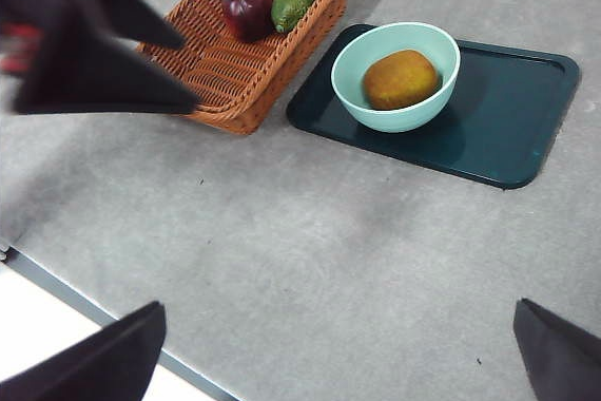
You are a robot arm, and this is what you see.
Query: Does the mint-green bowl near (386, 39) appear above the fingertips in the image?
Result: Yes.
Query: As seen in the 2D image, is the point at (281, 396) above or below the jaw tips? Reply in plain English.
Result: In the 2D image, the point at (281, 396) is below the jaw tips.
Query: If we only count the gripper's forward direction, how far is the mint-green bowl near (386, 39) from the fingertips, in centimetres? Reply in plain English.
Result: Counting only the direction the gripper points, the mint-green bowl is ahead of the jaw tips by 40.5 centimeters.
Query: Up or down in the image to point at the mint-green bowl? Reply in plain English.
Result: As shown by the wrist cam, the gripper reaches the mint-green bowl in aim by moving up.
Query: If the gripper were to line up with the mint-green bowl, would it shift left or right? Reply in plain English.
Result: To bring the tool in line with the mint-green bowl, nudge it right.
